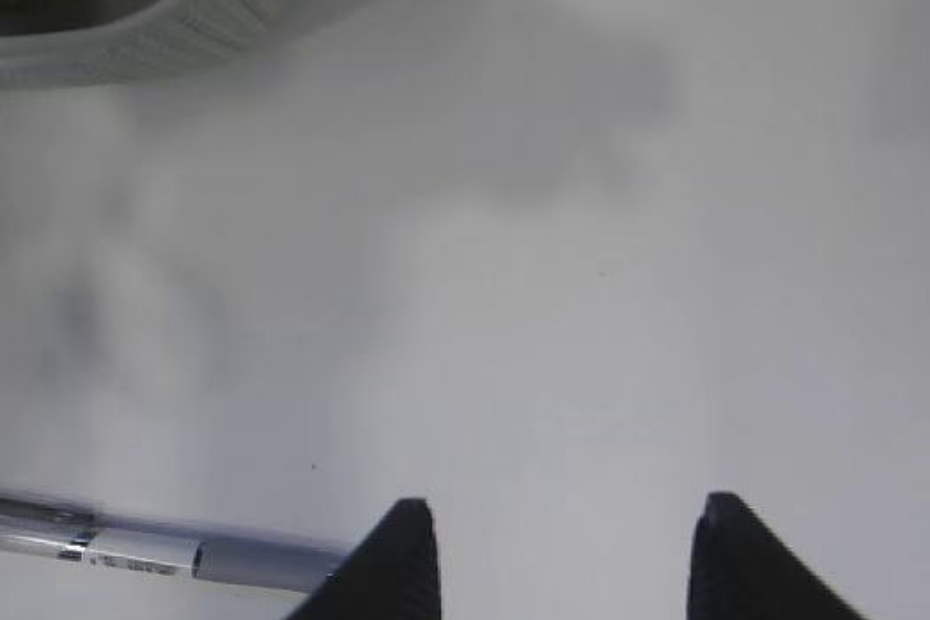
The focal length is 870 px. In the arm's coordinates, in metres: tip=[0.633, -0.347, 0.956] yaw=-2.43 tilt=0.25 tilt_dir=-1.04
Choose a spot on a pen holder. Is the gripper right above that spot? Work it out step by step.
Pen holder: at (209, 9)
Going straight down, the gripper lands at: (530, 327)
Gap right in the picture ≈ -0.071 m
Gap up in the picture ≈ 0.083 m
Picture right, in the arm's axes = (cos(yaw), sin(yaw)) = (cos(-2.43), sin(-2.43)) = (-0.757, -0.653)
Picture up, in the arm's axes = (-sin(yaw), cos(yaw)) = (0.653, -0.757)
Move = gap right · picture right + gap up · picture up = -0.071 · (-0.757, -0.653) + 0.083 · (0.653, -0.757) = (0.108, -0.016) m
New position = tip + move = (0.633, -0.347) + (0.108, -0.016) = (0.741, -0.363) m
Length of the move = √(0.108² + (-0.016)²) = 0.109 m
Lined up (within 0.02 m)? 0.109 ≥ 0.02, so no
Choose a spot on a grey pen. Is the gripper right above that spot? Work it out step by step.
Grey pen: at (38, 527)
Going straight down, the gripper lands at: (530, 327)
Gap right in the picture ≈ -0.151 m
Gap up in the picture ≈ -0.057 m
Picture right, in the arm's axes = (cos(yaw), sin(yaw)) = (cos(-2.43), sin(-2.43)) = (-0.757, -0.653)
Picture up, in the arm's axes = (-sin(yaw), cos(yaw)) = (0.653, -0.757)
Move = gap right · picture right + gap up · picture up = -0.151 · (-0.757, -0.653) + (-0.057) · (0.653, -0.757) = (0.077, 0.142) m
New position = tip + move = (0.633, -0.347) + (0.077, 0.142) = (0.710, -0.205) m
Length of the move = √(0.077² + 0.142²) = 0.162 m
Lined up (within 0.02 m)? 0.162 ≥ 0.02, so no
